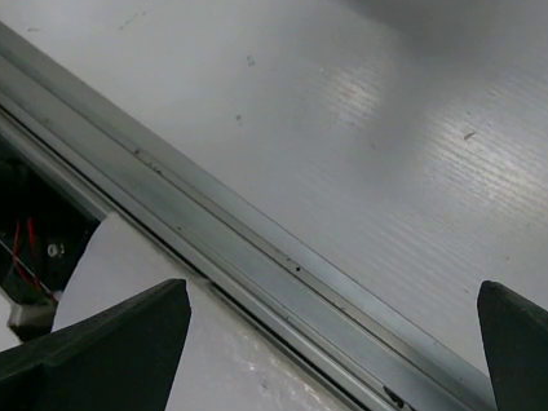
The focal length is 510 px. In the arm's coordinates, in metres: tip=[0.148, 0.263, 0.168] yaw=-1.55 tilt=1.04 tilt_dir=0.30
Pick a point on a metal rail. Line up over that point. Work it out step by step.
Metal rail: pixel (427, 397)
Spot straight below the gripper: (456, 288)
Offset right in the image ≈ -0.020 m
Offset up in the image ≈ -0.064 m
Image right, in the arm's axes = (cos(yaw), sin(yaw)) = (cos(-1.55), sin(-1.55)) = (0.021, -1.000)
Image up, in the arm's axes = (-sin(yaw), cos(yaw)) = (1.000, 0.021)
Move = offset right × image right + offset up × image up = -0.020 × (0.021, -1.000) + (-0.064) × (1.000, 0.021) = (-0.064, 0.019) m
Target = tip + move = (0.148, 0.263) + (-0.064, 0.019) = (0.084, 0.282) m
Length of the move = √((-0.064)² + 0.019²) = 0.067 m
Lined up to begin with (within 0.02 m)? 0.067 ≥ 0.02, so no
